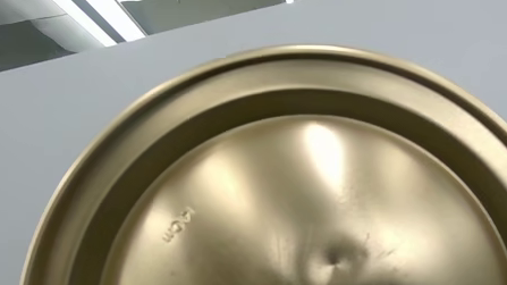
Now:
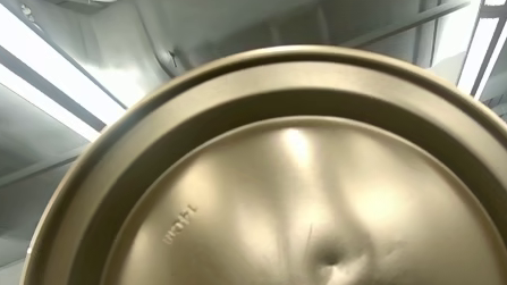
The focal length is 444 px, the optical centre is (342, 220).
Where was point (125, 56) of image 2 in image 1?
out of view
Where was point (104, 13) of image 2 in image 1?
out of view
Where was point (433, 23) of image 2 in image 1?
out of view
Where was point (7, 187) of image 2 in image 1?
out of view
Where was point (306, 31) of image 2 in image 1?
out of view
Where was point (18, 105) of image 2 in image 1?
out of view
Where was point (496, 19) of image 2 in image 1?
out of view
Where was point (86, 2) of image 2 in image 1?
out of view
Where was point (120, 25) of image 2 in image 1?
out of view
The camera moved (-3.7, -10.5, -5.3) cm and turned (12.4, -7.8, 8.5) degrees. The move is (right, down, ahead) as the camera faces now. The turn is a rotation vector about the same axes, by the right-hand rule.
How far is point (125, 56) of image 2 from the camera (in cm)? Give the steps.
In image 1: out of view, so can't triangulate
Estimated depth: about 211.3 cm
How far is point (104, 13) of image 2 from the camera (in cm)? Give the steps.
In image 1: out of view, so can't triangulate
Estimated depth: about 195.7 cm
